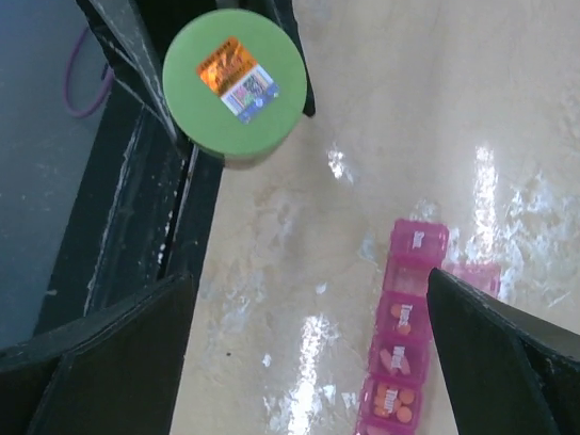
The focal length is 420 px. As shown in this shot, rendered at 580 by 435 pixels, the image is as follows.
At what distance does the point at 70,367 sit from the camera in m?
0.07

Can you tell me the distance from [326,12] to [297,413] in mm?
374

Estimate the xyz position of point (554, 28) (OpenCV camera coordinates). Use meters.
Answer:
(0.227, -0.162, 0.347)

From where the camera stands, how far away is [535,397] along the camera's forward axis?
75 millimetres

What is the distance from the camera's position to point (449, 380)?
0.12 meters

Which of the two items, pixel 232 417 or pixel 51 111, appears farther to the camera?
pixel 51 111

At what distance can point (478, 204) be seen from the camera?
316mm

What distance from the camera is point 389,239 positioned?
327 mm

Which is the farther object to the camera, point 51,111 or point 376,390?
point 51,111

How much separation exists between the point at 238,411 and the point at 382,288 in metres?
0.14

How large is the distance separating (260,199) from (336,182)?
0.226 feet

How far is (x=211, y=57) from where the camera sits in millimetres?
144

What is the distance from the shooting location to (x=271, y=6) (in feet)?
0.57

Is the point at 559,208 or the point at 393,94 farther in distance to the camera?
the point at 393,94

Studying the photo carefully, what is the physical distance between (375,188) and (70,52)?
0.41 meters

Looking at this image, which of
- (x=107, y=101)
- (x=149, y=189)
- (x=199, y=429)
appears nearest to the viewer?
(x=199, y=429)

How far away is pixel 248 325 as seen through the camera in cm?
33.7

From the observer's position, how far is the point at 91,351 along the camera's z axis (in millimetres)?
81

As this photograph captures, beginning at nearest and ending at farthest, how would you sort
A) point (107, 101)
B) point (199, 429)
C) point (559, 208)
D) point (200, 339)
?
point (559, 208) → point (199, 429) → point (200, 339) → point (107, 101)

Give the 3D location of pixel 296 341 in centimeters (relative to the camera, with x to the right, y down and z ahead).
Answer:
(0.6, 9.6, 32.2)

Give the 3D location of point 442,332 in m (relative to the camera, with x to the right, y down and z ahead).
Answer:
(0.049, 0.036, 0.129)

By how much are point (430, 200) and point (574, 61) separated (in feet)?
0.55

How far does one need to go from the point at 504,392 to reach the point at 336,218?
0.26 meters
